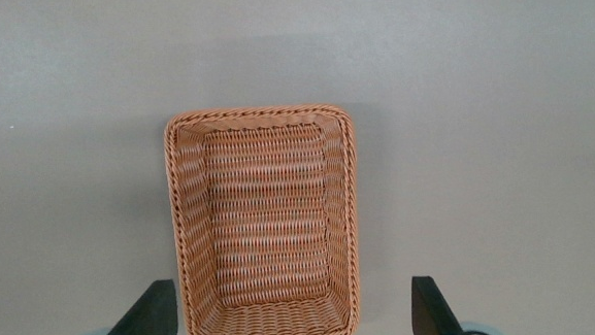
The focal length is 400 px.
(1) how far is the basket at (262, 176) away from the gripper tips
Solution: The gap is 41.8 cm.
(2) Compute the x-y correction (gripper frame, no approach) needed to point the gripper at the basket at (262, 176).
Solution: Shift 7.0 cm to the left and 4.1 cm down.
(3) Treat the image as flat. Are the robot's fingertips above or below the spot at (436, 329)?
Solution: The robot's fingertips appear above the spot at (436, 329) in the image.
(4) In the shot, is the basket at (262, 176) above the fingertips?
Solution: Yes.
